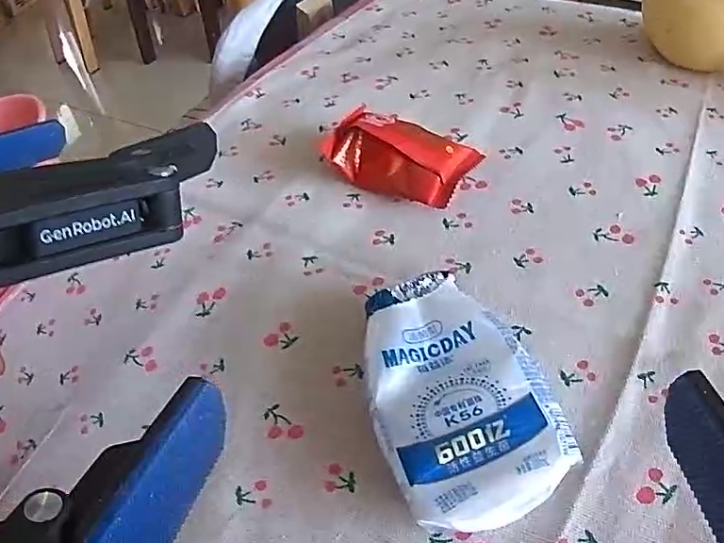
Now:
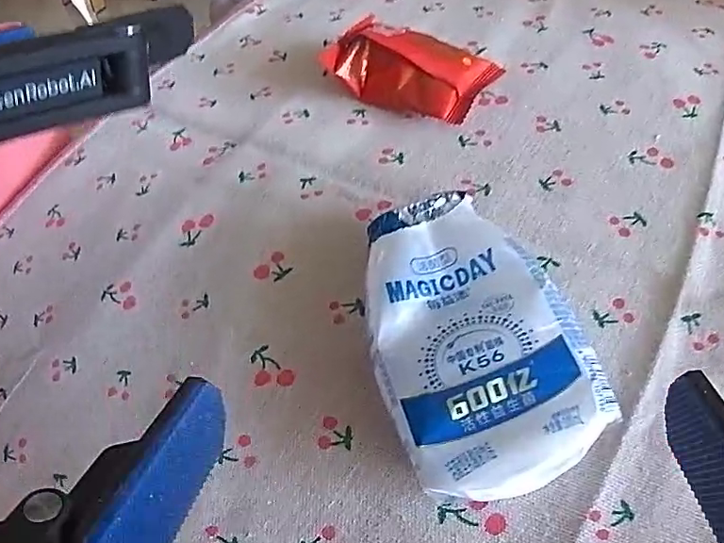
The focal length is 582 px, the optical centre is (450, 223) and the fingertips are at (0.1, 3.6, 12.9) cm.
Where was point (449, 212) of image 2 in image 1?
[434, 290]
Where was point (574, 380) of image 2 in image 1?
[541, 429]
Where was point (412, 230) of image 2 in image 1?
[403, 306]
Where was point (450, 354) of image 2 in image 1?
[437, 409]
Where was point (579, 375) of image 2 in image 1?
[545, 425]
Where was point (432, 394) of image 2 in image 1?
[422, 443]
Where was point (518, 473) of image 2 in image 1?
[496, 507]
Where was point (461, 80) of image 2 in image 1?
[445, 167]
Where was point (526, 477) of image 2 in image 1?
[503, 510]
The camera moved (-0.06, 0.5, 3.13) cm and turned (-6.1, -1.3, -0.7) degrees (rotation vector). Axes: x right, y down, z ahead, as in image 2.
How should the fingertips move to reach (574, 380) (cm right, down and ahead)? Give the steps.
Same point in image 1: (541, 429)
Lens distortion: small
With the camera's turn undone = (541, 429) rotated by (6.1, 1.3, 0.7) degrees = (549, 363)
Parallax in x = 549 - 574 = -25 px
Pixels from centre = 549 - 450 = 99 px
Depth = (focal length * move right - pixels from centre * move ahead) / parallax = (582 * (-0.06) - 99 * 3.13) / (-25) = (-34.92 - 309.87) / (-25) = -344.79 / (-25) = 13.8 cm
Right of the camera: about 3.1 cm
Down from the camera: about 3.9 cm
Offset = (right, down, depth) - fingertips = (3.1, 3.9, 13.8) - (0.1, 3.6, 12.9) = (3.0, 0.3, 0.9) cm
Would closing now pinch that exact spot? maybe
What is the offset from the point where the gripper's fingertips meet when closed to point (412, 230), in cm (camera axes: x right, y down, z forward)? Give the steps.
Same point in image 1: (403, 306)
Lens distortion: small
With the camera's turn undone = (403, 306) rotated by (6.1, 1.3, 0.7) degrees = (416, 243)
Parallax in y = 243 - 230 = 13 px
Pixels from centre = 243 - 223 = 20 px
Depth = (focal length * move down - pixels from centre * move ahead) / parallax = (582 * 0.5 - 20 * 3.13) / 13 = (291 - 62.6) / 13 = 228.4 / 13 = 17.6 cm
Right of the camera = (x - centre x) * depth / focal length = (412 - 450) * 17.6 / 582 = -1.1 cm
Down from the camera = (y - centre y) * depth / focal length = (230 - 223) * 17.6 / 582 = 0.2 cm
Offset = (right, down, depth) - fingertips = (-1.1, 0.2, 17.6) - (0.1, 3.6, 12.9) = (-1.2, -3.4, 4.7) cm
Would closing now pinch that exact spot? no
